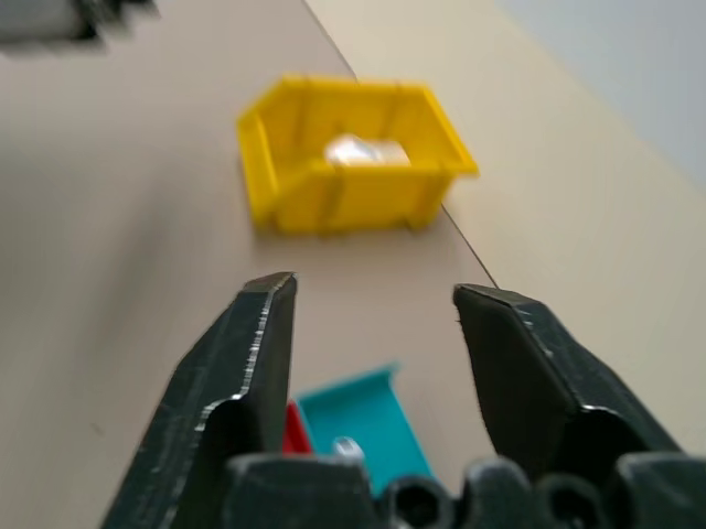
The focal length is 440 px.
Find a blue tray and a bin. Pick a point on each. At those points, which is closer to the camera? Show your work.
Blue tray: at (361, 410), depth ≈ 26.8 cm
Bin: at (300, 193), depth ≈ 30.2 cm
Depths: 26.8 < 30.2
Closer: blue tray
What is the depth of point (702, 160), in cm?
52.5
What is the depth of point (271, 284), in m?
0.081
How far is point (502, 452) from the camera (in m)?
0.076
